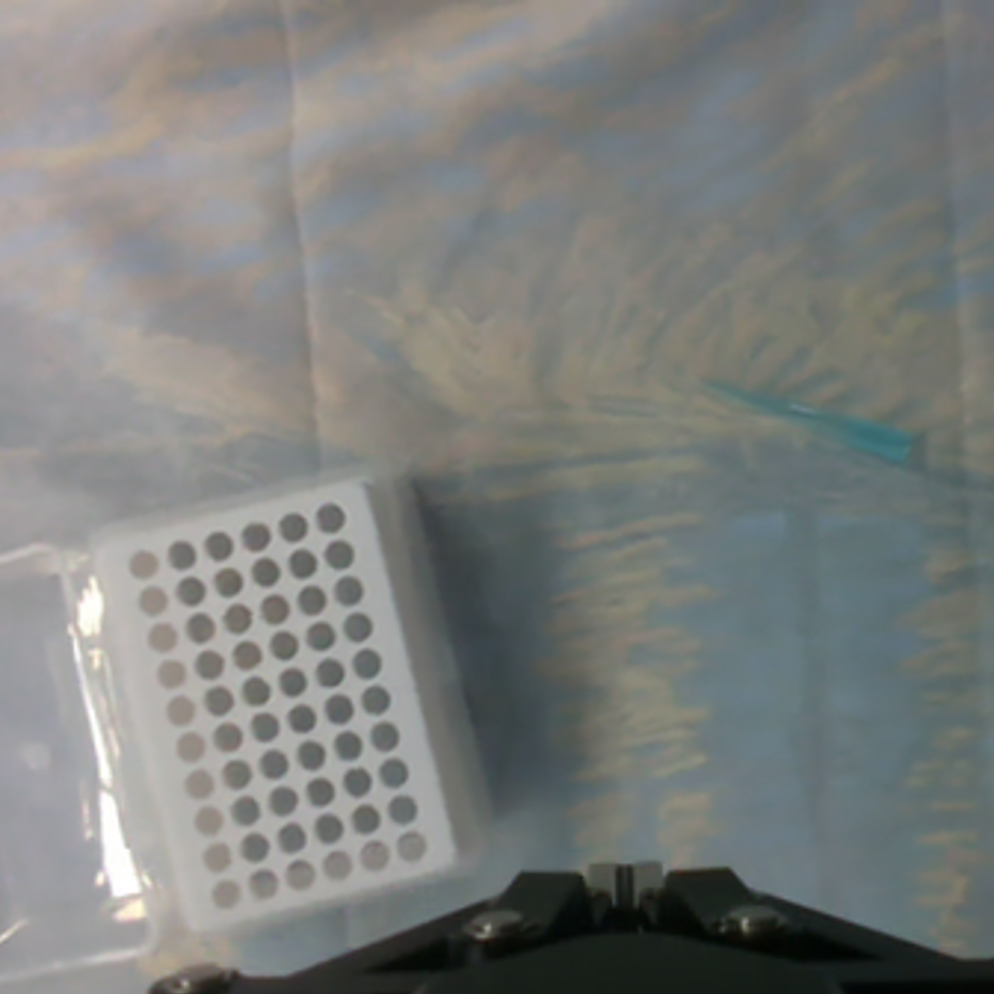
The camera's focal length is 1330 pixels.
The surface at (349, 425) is 0 cm above the table.
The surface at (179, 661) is 5 cm above the table.
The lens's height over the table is 43 cm.
